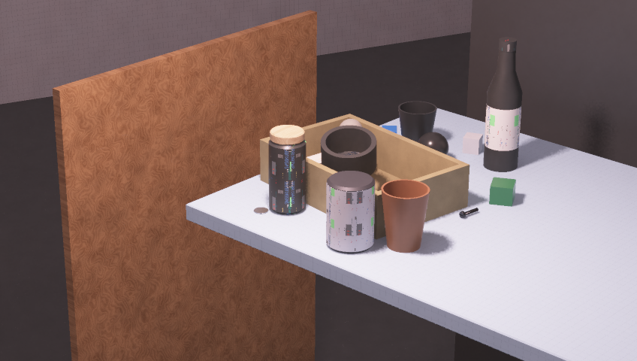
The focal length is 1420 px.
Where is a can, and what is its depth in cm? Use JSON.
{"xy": [350, 211], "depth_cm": 213.2}
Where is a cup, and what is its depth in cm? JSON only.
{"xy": [404, 213], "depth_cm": 213.3}
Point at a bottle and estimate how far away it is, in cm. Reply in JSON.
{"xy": [503, 112], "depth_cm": 241.9}
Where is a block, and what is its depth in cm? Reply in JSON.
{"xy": [472, 143], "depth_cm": 253.0}
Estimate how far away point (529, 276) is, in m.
2.10
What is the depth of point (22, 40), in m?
5.42
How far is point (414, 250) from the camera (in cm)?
217.1
